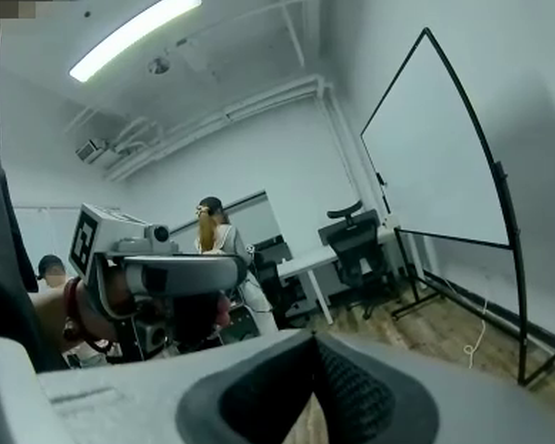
What's the depth of pixel (x=151, y=336) in this frame?
1) 0.18 m 2) 0.33 m
1)
Does the camera see pixel (x=328, y=271) at a greater distance than pixel (x=268, y=222)?
1) No 2) Yes
1)
Length of the straight line joining pixel (x=328, y=271) and pixel (x=268, y=222)?
1) 5.09 m 2) 3.24 m 3) 1.31 m 4) 2.06 m
3)
Looking at this photo, what's the depth of pixel (x=343, y=202)?
1) 3.37 m 2) 1.94 m 3) 1.12 m
1)
camera to pixel (x=139, y=274) longer than camera to pixel (x=260, y=152)?
1) No 2) Yes
1)
Pixel (x=340, y=206) is how far from the camera?
1) 1.79 m 2) 3.38 m
2)
Tell me the distance between pixel (x=139, y=274) and pixel (x=340, y=206).
1) 3.41 m 2) 1.58 m
1)
